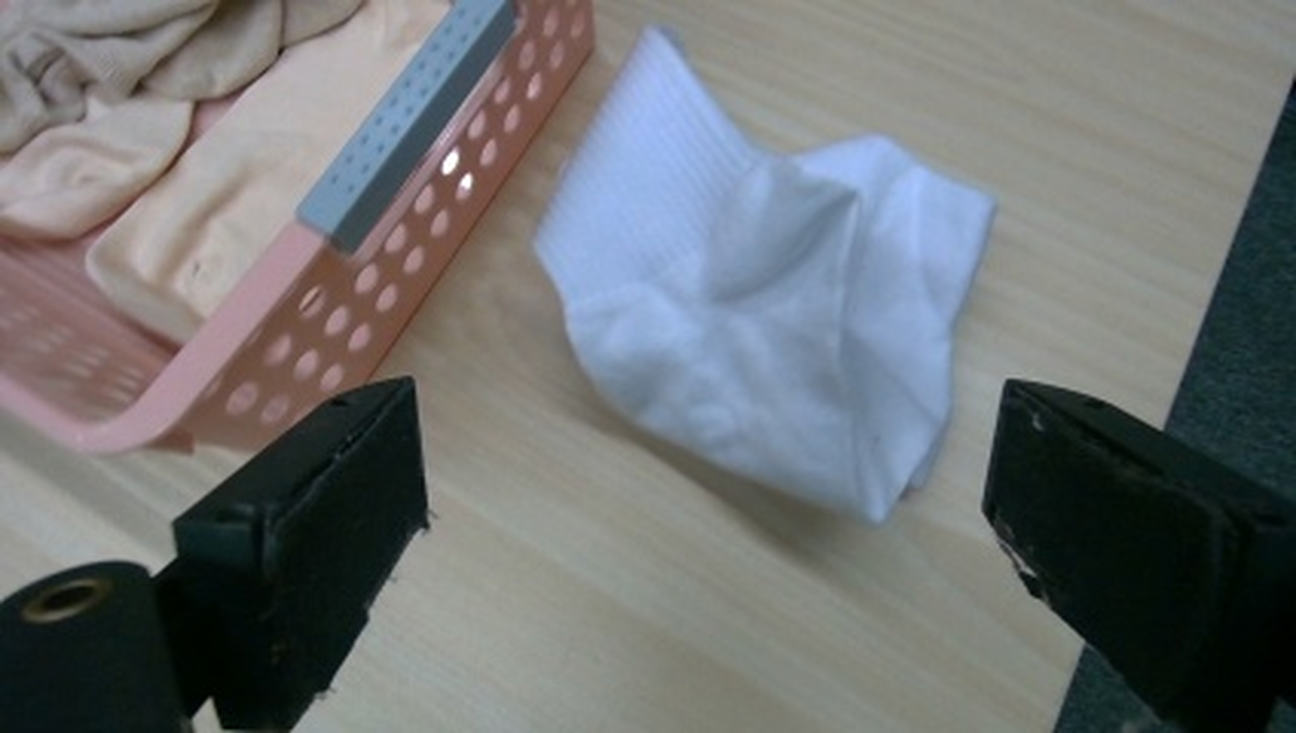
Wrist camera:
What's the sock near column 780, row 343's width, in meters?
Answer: 0.133 meters
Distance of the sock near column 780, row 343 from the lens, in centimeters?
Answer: 17.3 centimeters
